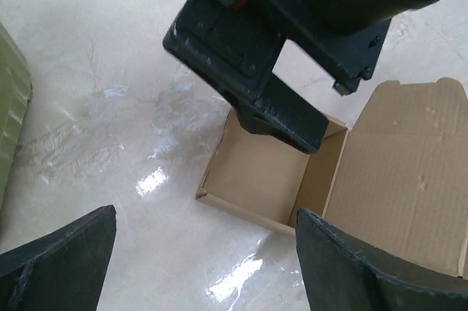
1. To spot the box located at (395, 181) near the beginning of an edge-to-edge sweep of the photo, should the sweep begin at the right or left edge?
right
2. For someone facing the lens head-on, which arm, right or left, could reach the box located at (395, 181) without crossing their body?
left
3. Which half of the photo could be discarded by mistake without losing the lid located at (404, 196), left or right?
left
